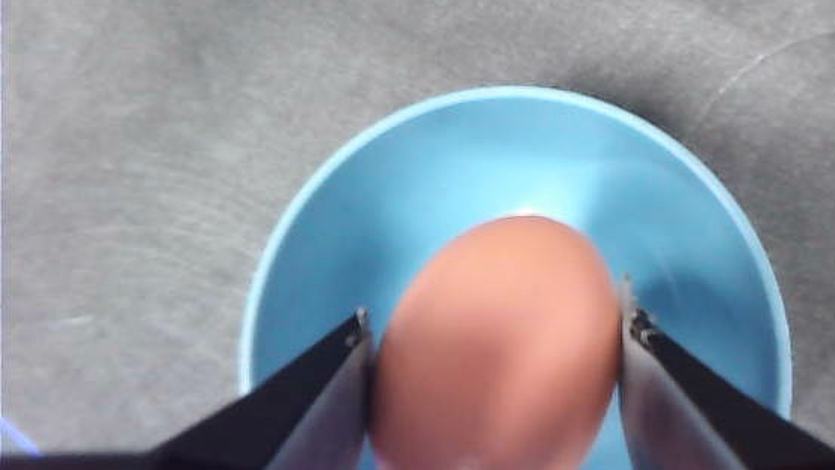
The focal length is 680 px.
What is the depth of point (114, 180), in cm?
23.4
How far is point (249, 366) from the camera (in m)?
0.157
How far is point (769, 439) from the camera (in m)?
0.086
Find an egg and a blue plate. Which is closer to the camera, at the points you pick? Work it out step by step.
Egg: pixel (499, 357), depth ≈ 10.9 cm
Blue plate: pixel (461, 160), depth ≈ 18.4 cm
Depths: 10.9 < 18.4
Answer: egg
